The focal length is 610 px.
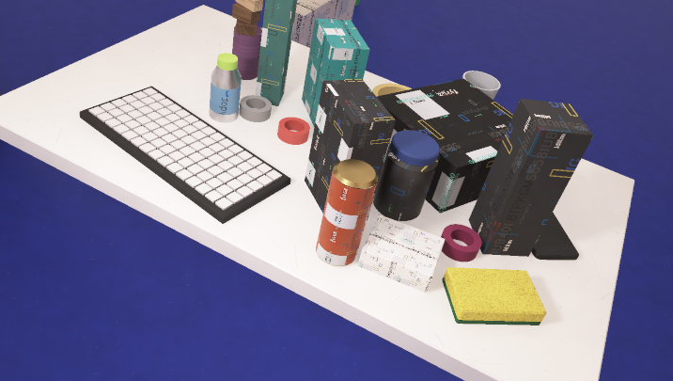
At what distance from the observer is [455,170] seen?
0.840 m

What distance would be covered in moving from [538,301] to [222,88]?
1.771 feet

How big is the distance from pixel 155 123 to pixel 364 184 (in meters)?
0.378

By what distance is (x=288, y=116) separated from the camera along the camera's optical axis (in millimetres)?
1016

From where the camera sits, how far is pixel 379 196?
0.848m

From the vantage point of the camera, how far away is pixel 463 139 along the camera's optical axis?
35.30 inches

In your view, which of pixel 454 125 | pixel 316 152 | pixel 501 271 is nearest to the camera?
pixel 501 271

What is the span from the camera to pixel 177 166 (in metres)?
0.836

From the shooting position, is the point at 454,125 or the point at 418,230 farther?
the point at 454,125

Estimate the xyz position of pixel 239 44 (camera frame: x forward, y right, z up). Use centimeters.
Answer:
(104.1, -16.4, 24.5)

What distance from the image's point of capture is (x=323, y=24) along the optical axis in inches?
37.76

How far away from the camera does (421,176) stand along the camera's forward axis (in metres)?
0.803

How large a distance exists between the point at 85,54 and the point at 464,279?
2112 millimetres

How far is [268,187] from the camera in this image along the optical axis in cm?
84.1

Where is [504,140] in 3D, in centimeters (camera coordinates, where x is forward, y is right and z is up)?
(79.6, 21.7, 6.4)

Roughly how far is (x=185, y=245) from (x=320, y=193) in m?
0.980

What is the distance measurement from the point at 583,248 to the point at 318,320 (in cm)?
86.0

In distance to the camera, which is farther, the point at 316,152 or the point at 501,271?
the point at 316,152

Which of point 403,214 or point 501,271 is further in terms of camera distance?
point 403,214

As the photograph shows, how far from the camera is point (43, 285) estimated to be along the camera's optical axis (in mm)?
1529

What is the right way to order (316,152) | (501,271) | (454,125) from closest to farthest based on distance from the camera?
(501,271) → (316,152) → (454,125)

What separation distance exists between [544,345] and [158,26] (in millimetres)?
888

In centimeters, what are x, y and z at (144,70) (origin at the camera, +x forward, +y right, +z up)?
(104.5, -32.5, 20.3)
